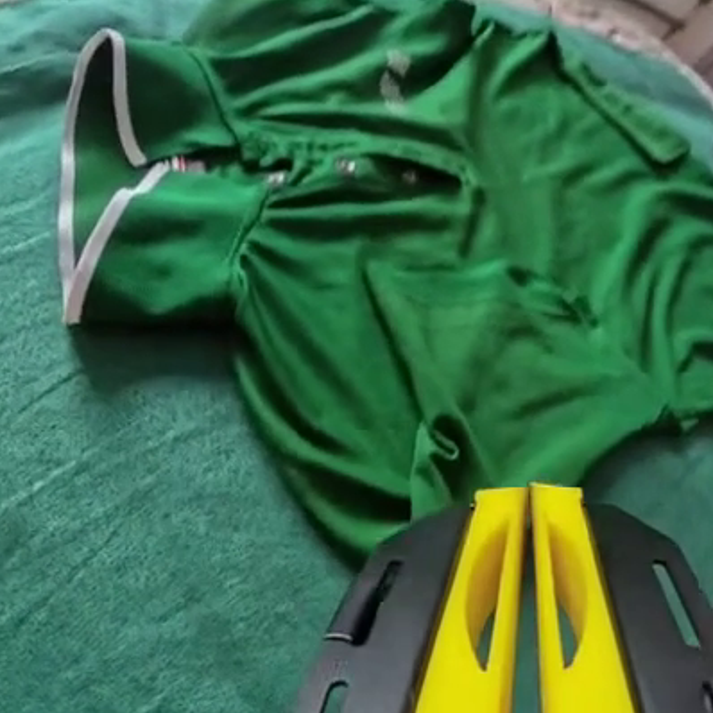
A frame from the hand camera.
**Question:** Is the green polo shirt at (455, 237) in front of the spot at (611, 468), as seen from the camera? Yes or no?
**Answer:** no

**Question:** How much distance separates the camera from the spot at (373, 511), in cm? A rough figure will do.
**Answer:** ~26 cm

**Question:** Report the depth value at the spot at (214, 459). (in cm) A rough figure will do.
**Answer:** ~26 cm

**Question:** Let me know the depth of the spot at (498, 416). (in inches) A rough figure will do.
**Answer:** ~12 in

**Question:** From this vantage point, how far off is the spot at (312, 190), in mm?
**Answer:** ~346 mm

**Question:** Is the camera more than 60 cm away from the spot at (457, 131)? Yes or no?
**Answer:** no

